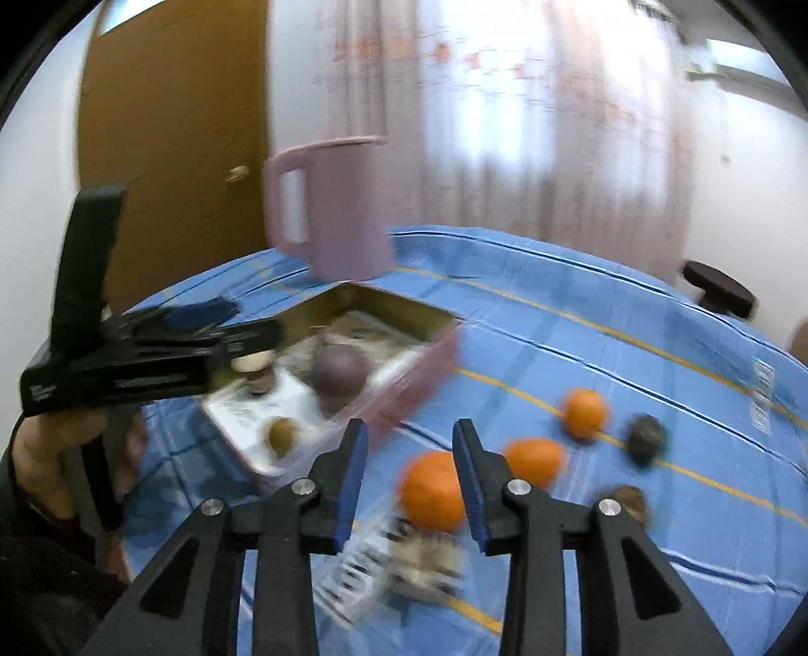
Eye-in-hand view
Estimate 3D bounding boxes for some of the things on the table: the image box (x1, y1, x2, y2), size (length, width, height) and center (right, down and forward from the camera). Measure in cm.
orange fruit: [562, 388, 609, 441], [3.5, 2.4, 2.8], [12.8, 6.2, 18.9] cm

